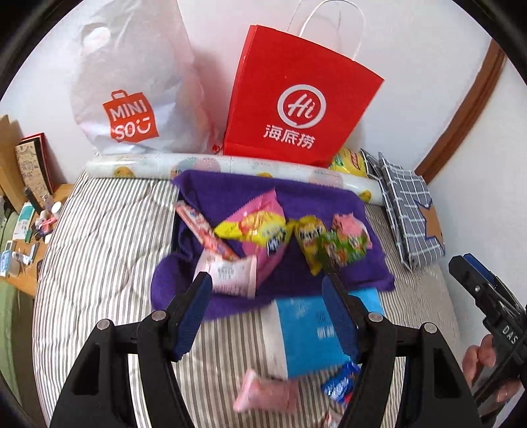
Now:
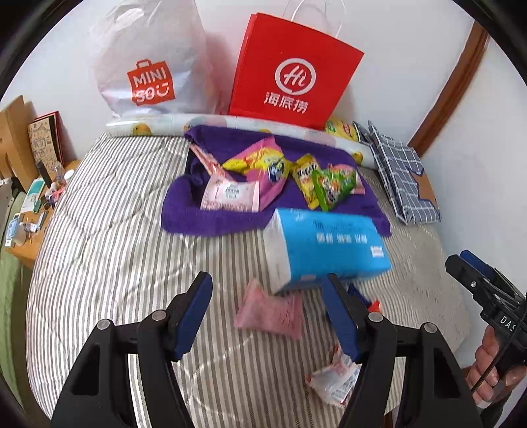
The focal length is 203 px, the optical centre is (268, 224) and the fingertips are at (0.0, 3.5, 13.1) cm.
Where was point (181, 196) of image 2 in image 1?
[170, 279]
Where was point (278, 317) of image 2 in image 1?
[275, 402]
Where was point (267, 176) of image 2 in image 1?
[266, 252]
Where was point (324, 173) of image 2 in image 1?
[330, 237]
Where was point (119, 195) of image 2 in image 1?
[105, 260]
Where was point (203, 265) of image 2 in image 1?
[200, 349]
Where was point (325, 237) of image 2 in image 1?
[326, 331]
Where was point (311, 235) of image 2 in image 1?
[311, 331]
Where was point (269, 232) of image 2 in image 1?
[267, 320]
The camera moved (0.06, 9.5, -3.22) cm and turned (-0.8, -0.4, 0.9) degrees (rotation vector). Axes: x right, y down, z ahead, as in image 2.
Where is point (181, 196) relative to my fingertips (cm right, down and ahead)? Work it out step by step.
In image 1: (170, 279)
Lens distortion: too large to triangulate
Estimated depth ≈ 22.6 cm
Right of the camera ≈ -10.4 cm
Down from the camera ≈ -3.4 cm
Offset = (right, down, depth) − fingertips = (-10.4, -3.4, 22.6) − (0.0, 3.5, 13.1) = (-10.4, -6.9, 9.5) cm
Between the fingers? no
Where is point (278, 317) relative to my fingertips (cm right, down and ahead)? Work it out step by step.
In image 1: (275, 402)
Lens distortion: too large to triangulate
Estimated depth ≈ 19.4 cm
Right of the camera ≈ 1.1 cm
Down from the camera ≈ 9.7 cm
Offset = (right, down, depth) − fingertips = (1.1, 9.7, 19.4) − (0.0, 3.5, 13.1) = (1.1, 6.2, 6.3) cm
Between the fingers? no
